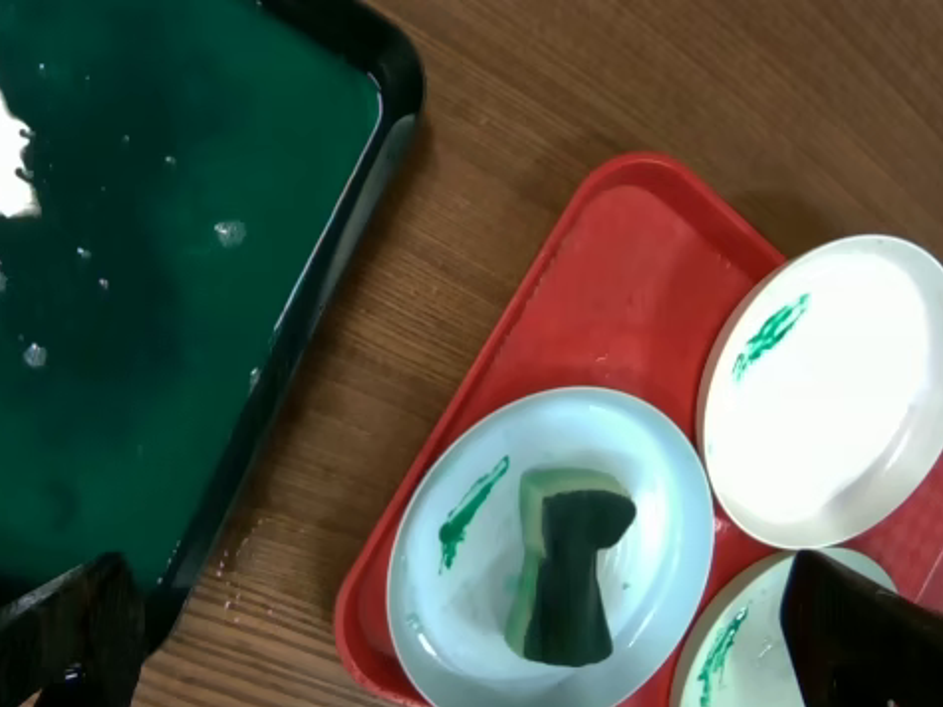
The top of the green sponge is 4.1 centimetres above the table.
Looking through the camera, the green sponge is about 31.4 centimetres away.
